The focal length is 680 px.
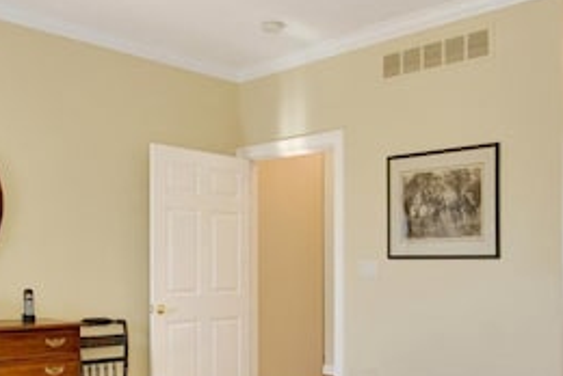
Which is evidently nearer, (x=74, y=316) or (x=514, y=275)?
(x=514, y=275)

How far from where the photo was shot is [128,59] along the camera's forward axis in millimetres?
4907

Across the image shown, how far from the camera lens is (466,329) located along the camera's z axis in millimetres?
3893

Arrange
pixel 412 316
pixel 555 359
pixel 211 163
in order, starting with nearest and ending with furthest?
1. pixel 555 359
2. pixel 412 316
3. pixel 211 163

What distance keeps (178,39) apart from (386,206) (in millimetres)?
1847

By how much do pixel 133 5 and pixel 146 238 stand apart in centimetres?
156

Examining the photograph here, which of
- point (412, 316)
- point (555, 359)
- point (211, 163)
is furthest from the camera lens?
point (211, 163)

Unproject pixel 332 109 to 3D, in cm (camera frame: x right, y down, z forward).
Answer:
(36, -53, 485)

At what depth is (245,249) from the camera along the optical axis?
5.26 metres

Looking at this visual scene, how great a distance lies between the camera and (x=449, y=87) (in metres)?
4.17

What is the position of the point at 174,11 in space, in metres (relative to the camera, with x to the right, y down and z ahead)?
(-0.65, -1.06, 4.35)

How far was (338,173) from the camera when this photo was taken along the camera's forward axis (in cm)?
472

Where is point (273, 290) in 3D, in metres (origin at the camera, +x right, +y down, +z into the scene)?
(-0.06, 0.90, 5.77)

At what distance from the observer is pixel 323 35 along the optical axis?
473 cm

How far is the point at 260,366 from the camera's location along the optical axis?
552cm

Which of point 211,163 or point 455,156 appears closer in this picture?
point 455,156

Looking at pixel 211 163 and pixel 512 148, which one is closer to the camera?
pixel 512 148

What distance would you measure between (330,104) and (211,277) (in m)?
1.52

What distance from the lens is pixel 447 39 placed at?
13.8 feet

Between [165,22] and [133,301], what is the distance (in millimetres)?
1879

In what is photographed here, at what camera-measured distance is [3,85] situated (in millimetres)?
4262

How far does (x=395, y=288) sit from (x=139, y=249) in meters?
1.82

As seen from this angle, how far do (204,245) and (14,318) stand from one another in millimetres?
1440
